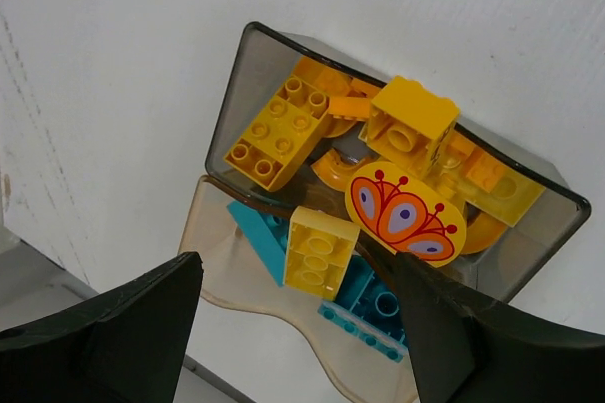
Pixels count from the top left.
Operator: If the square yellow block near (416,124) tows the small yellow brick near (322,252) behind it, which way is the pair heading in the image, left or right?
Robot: right
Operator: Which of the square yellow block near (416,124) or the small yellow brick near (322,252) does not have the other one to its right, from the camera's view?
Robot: the square yellow block
